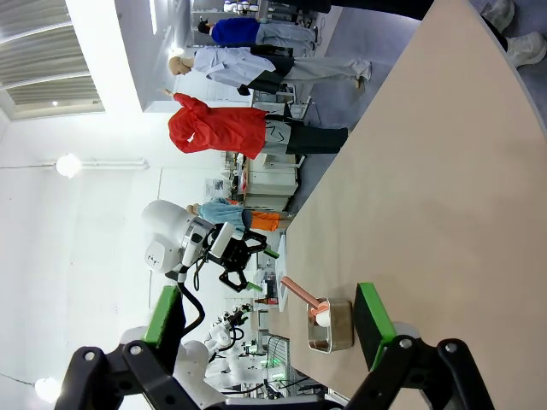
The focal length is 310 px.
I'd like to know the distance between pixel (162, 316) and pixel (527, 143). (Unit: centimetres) Just about 33.4 centimetres.
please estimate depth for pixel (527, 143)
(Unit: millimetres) I'd estimate 229 millimetres.
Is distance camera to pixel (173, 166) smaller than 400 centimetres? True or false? False.
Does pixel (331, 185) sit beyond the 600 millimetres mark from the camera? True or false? True.
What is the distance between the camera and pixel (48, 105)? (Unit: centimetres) Around 346.8 centimetres.
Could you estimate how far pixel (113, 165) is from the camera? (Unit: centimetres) Somewhere near 460.8 centimetres.
